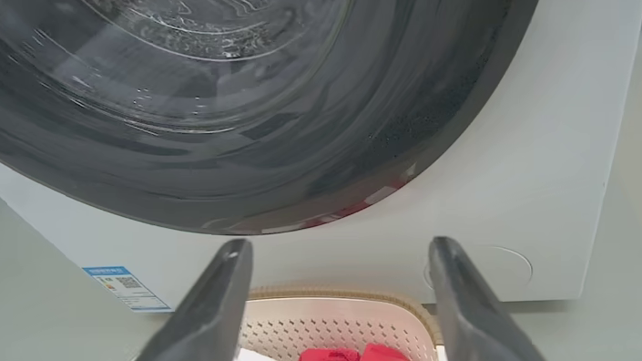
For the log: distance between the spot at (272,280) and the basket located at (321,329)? 8.9 centimeters
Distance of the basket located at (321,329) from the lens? 46.7 centimeters
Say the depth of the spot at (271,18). 35.4 centimeters
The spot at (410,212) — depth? 42.3 centimeters
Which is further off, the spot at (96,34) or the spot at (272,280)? the spot at (272,280)
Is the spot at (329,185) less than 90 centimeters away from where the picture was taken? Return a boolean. true
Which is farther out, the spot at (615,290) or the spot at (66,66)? the spot at (615,290)
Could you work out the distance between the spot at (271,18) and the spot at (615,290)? 48.2 centimeters
